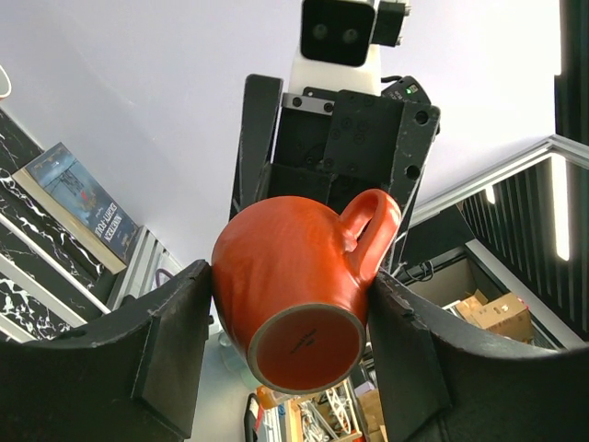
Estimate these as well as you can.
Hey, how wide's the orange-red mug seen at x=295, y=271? About 58 millimetres across.
